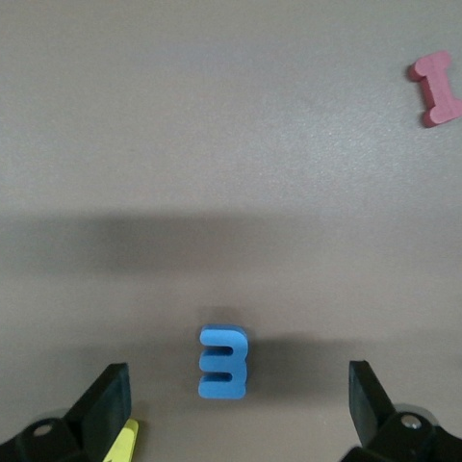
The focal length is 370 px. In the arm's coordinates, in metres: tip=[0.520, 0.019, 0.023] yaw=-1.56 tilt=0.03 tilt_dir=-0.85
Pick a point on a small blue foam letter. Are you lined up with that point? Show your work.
Small blue foam letter: at (222, 360)
Where the gripper would land: (241, 349)
Error right in the picture ≈ -0.009 m
Error up in the picture ≈ -0.006 m
Picture right, in the arm's axes = (cos(yaw), sin(yaw)) = (cos(-1.56), sin(-1.56)) = (0.011, -1.000)
Picture up, in the arm's axes = (-sin(yaw), cos(yaw)) = (1.000, 0.011)
Move = error right × picture right + error up × picture up = -0.009 × (0.011, -1.000) + (-0.006) × (1.000, 0.011) = (-0.006, 0.009) m
New position = tip + move = (0.520, 0.019) + (-0.006, 0.009) = (0.514, 0.028) m
Distance to move = √((-0.006)² + 0.009²) = 0.011 m
Lined up (within 0.02 m)? 0.011 < 0.02, so yes
